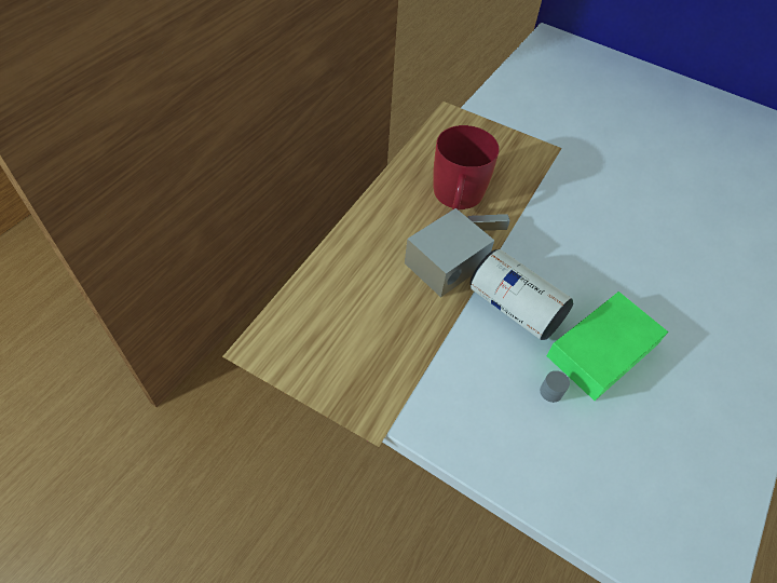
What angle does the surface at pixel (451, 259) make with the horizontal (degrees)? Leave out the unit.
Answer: 0
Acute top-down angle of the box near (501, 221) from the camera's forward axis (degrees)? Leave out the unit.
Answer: 80
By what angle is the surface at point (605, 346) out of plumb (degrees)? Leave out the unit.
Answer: 90
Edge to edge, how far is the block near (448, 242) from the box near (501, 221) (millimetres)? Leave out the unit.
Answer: 22
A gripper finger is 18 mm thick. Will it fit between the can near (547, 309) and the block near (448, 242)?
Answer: No.
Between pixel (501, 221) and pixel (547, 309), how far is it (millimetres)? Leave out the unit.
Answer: 189
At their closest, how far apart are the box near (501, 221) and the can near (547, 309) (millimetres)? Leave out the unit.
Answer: 75
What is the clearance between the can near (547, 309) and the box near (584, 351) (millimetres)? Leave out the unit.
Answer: 13
